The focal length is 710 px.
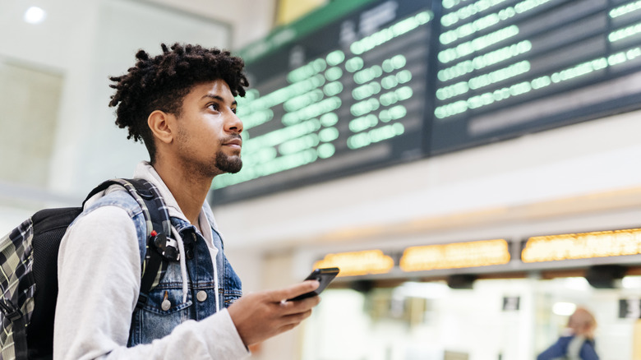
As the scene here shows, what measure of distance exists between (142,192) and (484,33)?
3784mm

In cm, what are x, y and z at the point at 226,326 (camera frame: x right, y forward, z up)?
(-15, 116, -24)

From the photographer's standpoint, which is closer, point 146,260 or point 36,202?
point 146,260

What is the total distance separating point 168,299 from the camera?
1329 millimetres

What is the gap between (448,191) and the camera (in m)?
4.87

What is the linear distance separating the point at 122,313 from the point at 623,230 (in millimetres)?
3870

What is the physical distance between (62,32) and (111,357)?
6.49 meters

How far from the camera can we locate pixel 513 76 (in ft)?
14.7

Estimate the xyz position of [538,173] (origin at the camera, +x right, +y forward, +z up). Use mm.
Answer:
(1318, 4301, 42)

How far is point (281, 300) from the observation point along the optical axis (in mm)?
1169

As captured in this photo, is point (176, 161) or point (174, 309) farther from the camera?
point (176, 161)

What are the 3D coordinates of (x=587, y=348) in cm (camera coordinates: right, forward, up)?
(179, 478, -113)

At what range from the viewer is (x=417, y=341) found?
20.1 feet

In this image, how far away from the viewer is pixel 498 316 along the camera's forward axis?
5465mm

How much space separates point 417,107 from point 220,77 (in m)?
3.59

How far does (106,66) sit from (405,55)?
3.38 meters

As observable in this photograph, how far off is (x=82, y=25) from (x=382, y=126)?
11.6 ft

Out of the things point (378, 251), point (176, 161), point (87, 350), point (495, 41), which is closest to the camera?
point (87, 350)

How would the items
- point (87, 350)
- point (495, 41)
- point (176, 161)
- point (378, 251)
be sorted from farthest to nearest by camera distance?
1. point (378, 251)
2. point (495, 41)
3. point (176, 161)
4. point (87, 350)

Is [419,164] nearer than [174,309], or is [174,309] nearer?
[174,309]

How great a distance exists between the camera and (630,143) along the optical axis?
383 cm

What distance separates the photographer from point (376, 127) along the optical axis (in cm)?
549

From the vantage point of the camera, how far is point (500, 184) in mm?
4527
